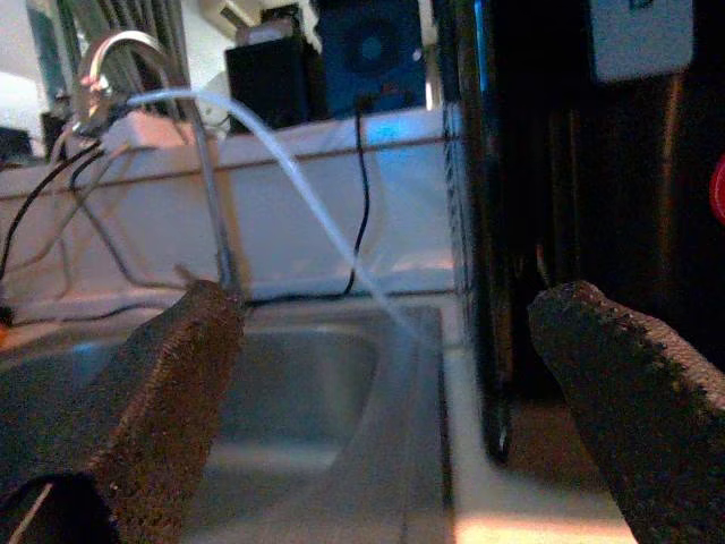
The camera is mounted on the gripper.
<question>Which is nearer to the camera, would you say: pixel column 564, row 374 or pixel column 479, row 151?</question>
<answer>Pixel column 564, row 374.</answer>
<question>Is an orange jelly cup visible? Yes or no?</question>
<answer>No.</answer>
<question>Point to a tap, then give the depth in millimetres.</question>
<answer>column 210, row 171, 544 millimetres</answer>
